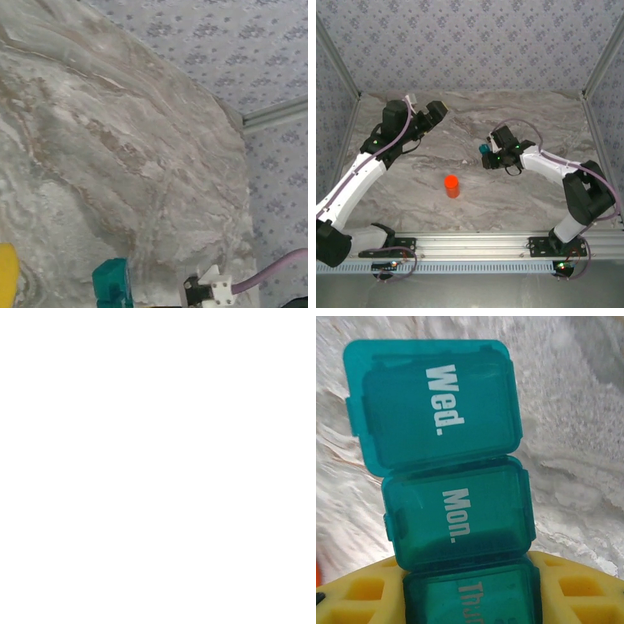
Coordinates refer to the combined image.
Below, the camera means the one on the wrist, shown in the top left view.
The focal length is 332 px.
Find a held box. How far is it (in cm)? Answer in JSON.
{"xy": [112, 295], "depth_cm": 31.1}
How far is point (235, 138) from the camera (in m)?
0.828
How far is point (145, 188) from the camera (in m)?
0.526
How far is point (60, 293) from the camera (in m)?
0.372
